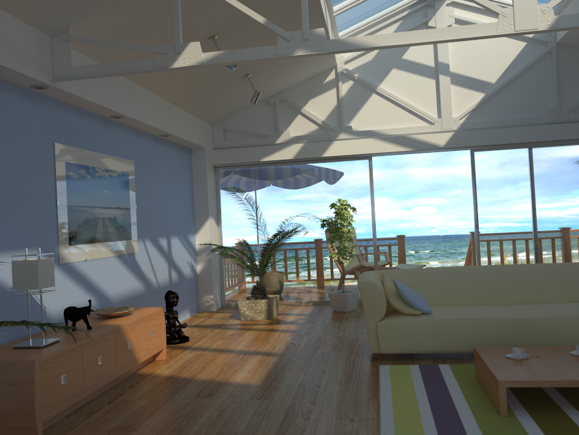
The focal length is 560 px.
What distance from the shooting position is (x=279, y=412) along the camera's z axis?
339 centimetres

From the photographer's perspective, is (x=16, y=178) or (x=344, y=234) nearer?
(x=16, y=178)

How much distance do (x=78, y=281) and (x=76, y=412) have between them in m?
1.26

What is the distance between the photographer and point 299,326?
614cm

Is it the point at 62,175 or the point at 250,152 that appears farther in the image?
the point at 250,152

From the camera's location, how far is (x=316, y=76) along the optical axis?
25.2ft

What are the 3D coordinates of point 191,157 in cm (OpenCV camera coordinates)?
(-132, -81, 752)

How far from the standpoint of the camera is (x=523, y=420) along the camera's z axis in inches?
120

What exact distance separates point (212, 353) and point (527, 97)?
5.18 m

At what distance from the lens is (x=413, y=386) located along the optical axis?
3.75 m

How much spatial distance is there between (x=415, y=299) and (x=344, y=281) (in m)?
2.54

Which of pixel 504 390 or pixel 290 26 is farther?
pixel 290 26

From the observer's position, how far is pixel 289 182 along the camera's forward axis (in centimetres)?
777

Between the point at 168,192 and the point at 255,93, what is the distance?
1.56 meters

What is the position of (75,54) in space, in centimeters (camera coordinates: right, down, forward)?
(-165, -126, 429)

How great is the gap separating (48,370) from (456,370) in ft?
8.97

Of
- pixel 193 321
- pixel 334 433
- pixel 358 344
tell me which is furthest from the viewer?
pixel 193 321

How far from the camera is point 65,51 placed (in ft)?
12.9

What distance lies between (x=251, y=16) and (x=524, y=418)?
2950mm

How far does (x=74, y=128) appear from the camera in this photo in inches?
181

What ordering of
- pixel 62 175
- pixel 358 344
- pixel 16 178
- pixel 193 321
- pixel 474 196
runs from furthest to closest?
pixel 474 196
pixel 193 321
pixel 358 344
pixel 62 175
pixel 16 178

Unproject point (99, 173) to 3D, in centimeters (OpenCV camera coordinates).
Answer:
(-169, -39, 497)

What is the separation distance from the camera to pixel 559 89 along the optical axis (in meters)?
7.20
